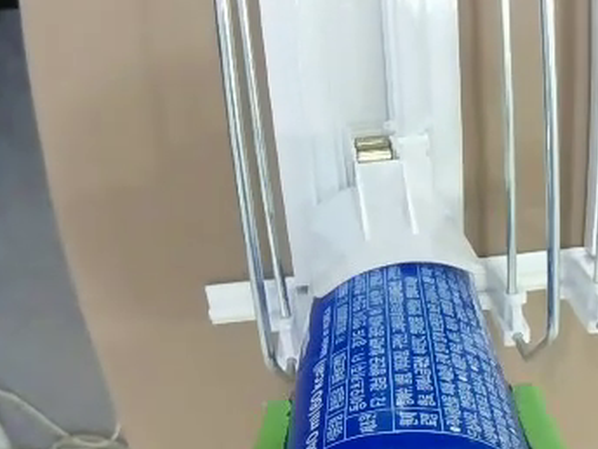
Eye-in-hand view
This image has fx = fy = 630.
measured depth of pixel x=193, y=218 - 23.5 centimeters
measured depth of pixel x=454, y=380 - 12.0 centimeters
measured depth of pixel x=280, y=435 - 14.0 centimeters
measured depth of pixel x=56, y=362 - 139.4 centimeters
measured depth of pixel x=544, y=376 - 25.8 centimeters
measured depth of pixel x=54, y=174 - 23.0 centimeters
